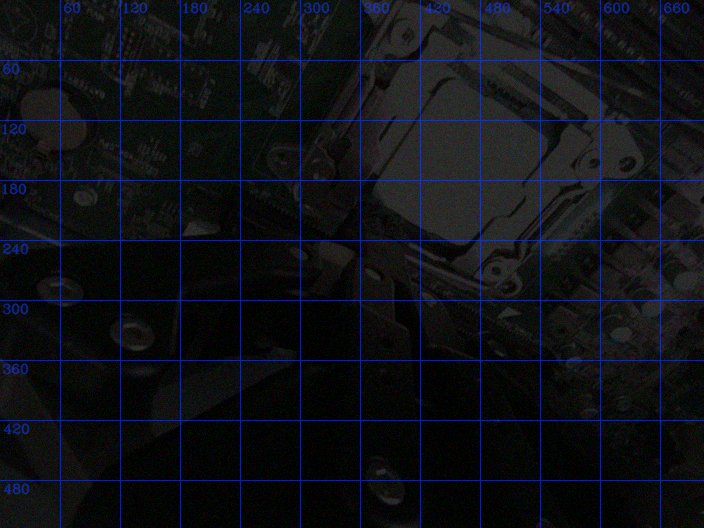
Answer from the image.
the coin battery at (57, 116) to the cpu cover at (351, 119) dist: 0.089 metres
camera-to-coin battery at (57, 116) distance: 0.146 metres
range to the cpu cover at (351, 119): 0.146 metres
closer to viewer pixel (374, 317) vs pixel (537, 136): Pixel (374, 317)
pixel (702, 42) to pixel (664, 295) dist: 0.089 metres
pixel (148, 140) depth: 0.156 metres
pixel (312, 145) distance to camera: 0.152 metres
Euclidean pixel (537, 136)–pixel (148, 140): 0.120 metres
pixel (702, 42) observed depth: 0.138 metres
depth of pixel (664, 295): 0.186 metres
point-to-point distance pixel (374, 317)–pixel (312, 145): 0.073 metres
